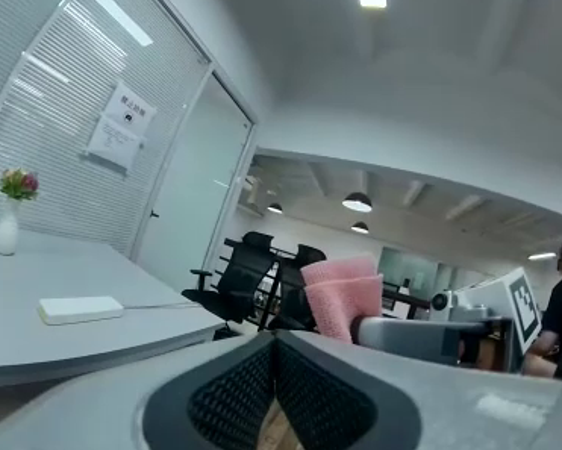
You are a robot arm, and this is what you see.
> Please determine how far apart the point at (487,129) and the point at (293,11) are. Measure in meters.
about 2.651 m
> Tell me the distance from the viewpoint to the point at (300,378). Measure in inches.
about 3.2 in
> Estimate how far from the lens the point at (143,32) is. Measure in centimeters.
about 111.0 cm
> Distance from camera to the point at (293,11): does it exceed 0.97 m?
yes
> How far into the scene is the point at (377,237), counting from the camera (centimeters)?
about 507.6 cm
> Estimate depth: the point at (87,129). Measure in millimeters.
about 1043 mm
